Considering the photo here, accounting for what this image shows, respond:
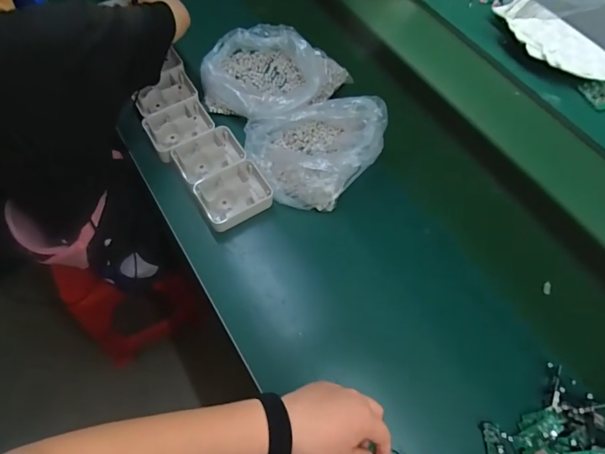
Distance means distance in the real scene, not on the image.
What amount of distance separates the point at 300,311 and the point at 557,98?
2.477ft

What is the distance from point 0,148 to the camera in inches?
24.78

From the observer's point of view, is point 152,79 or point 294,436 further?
point 152,79

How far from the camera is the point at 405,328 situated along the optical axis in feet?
2.353

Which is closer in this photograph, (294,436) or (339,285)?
(294,436)

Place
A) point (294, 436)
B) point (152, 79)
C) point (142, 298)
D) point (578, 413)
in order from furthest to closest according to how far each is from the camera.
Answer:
1. point (142, 298)
2. point (152, 79)
3. point (578, 413)
4. point (294, 436)

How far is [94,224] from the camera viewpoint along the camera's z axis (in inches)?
30.06

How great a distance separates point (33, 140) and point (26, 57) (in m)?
0.128

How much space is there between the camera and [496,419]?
64.3 cm

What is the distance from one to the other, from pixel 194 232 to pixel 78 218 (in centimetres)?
23.1

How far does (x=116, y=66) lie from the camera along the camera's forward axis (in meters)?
0.668

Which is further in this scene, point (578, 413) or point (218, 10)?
point (218, 10)

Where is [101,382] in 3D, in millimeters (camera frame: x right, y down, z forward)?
(-697, 541, 1342)

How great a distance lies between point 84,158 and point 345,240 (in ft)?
1.635

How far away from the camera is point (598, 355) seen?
0.702 metres

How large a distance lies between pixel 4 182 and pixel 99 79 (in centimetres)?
25.8

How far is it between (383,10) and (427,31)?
136 mm

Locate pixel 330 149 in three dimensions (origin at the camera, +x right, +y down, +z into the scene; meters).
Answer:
(0.054, -0.155, 0.813)

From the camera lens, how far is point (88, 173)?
71.7 centimetres

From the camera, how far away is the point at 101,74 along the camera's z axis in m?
0.656

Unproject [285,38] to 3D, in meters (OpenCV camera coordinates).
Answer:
(-0.038, -0.402, 0.861)

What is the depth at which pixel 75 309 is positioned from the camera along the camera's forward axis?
0.907 m

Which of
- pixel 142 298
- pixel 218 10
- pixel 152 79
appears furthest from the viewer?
pixel 142 298
